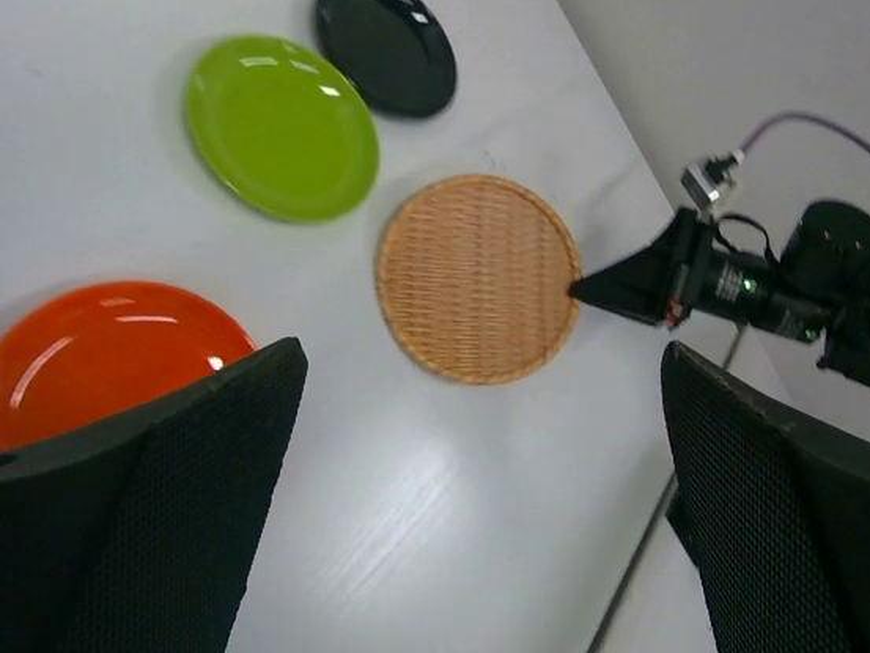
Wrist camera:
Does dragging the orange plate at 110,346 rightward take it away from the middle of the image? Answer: No
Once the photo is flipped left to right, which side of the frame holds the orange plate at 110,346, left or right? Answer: Right
